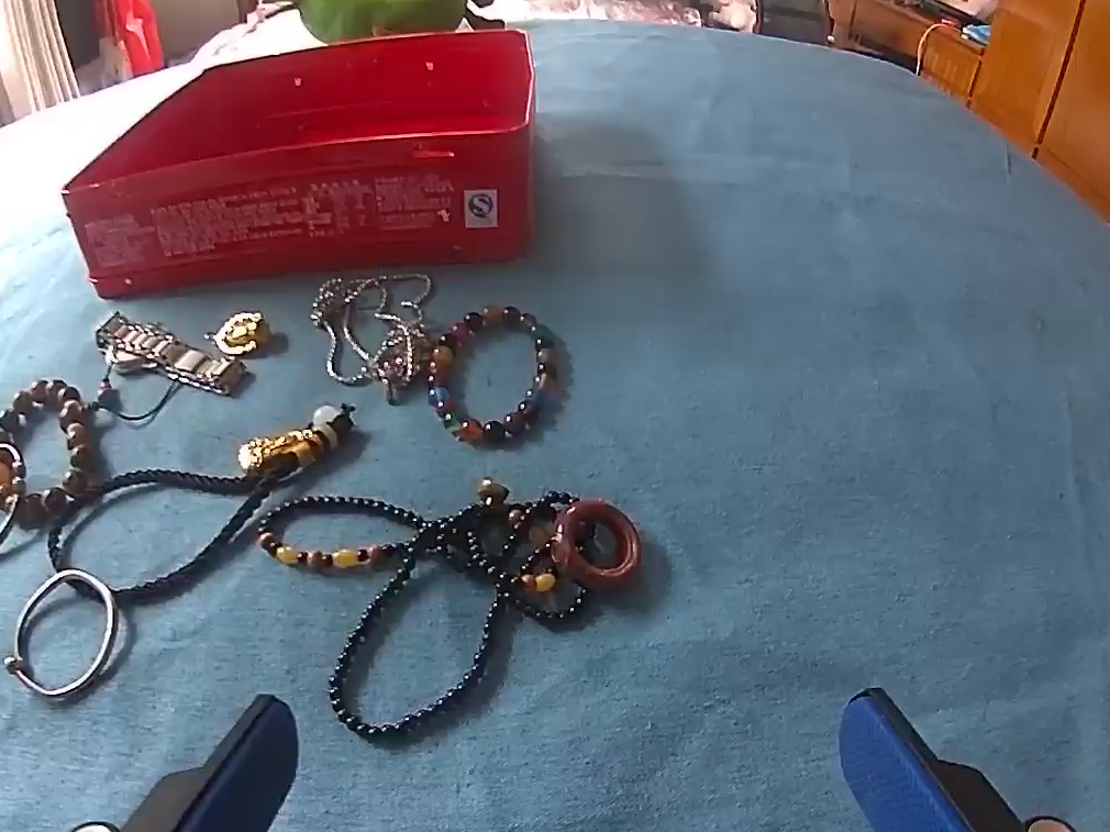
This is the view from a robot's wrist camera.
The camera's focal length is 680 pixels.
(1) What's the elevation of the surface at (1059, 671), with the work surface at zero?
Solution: 0.0 inches
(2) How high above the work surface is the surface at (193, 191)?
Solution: 2.2 inches
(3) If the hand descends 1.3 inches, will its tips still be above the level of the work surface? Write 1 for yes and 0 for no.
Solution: 1
